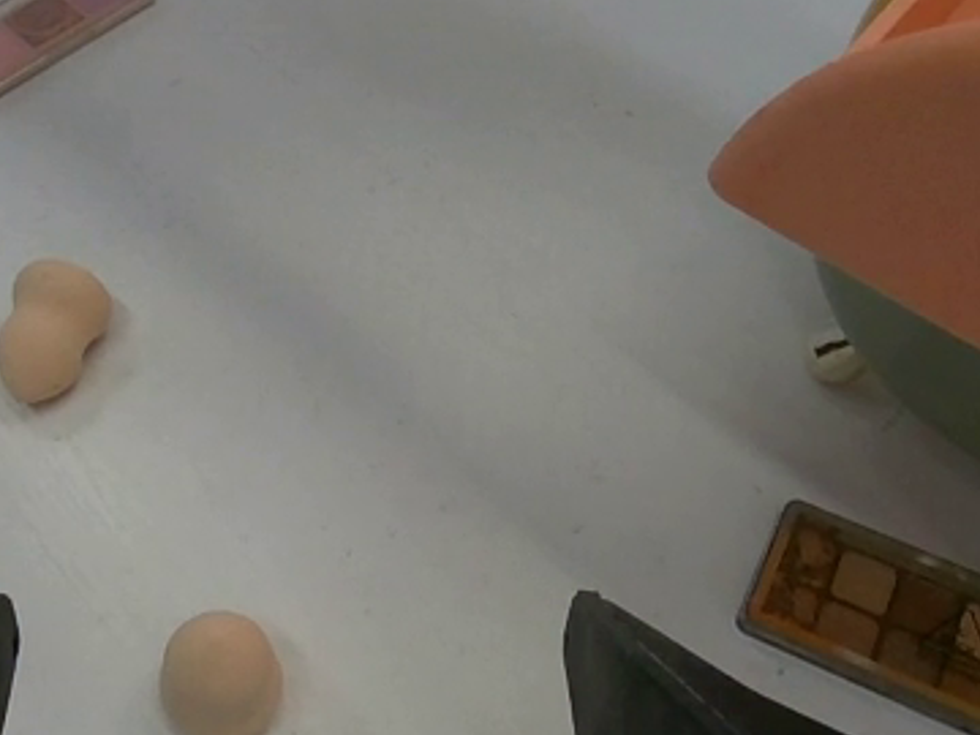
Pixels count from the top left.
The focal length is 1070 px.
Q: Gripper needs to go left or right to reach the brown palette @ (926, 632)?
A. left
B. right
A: B. right
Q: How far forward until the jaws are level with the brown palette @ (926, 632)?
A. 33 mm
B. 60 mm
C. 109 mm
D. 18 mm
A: C. 109 mm
